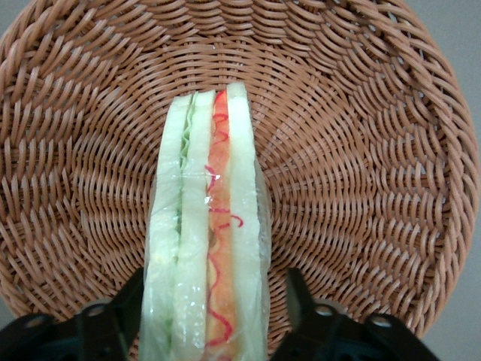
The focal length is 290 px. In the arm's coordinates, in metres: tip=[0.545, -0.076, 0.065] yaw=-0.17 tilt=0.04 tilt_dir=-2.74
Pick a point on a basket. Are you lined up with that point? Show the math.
Basket: pixel (361, 150)
Where the gripper would land: (220, 277)
Error right in the image ≈ 0.093 m
Error up in the image ≈ 0.067 m
Image right, in the arm's axes = (cos(yaw), sin(yaw)) = (cos(-0.17), sin(-0.17)) = (0.986, -0.169)
Image up, in the arm's axes = (-sin(yaw), cos(yaw)) = (0.169, 0.986)
Move = error right · image right + error up · image up = 0.093 · (0.986, -0.169) + 0.067 · (0.169, 0.986) = (0.103, 0.050) m
Goal = tip + move = (0.545, -0.076) + (0.103, 0.050) = (0.648, -0.026) m
Length of the move = √(0.103² + 0.050²) = 0.114 m
Lined up (within 0.02 m)? 0.114 ≥ 0.02, so no
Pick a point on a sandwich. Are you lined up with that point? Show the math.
Sandwich: pixel (207, 234)
Where the gripper would land: (220, 277)
Error right in the image ≈ -0.002 m
Error up in the image ≈ 0.038 m
Image right, in the arm's axes = (cos(yaw), sin(yaw)) = (cos(-0.17), sin(-0.17)) = (0.986, -0.169)
Image up, in the arm's axes = (-sin(yaw), cos(yaw)) = (0.169, 0.986)
Move = error right · image right + error up · image up = -0.002 · (0.986, -0.169) + 0.038 · (0.169, 0.986) = (0.004, 0.038) m
Goal = tip + move = (0.545, -0.076) + (0.004, 0.038) = (0.549, -0.038) m
Length of the move = √(0.004² + 0.038²) = 0.038 m
Lined up (within 0.02 m)? 0.038 ≥ 0.02, so no
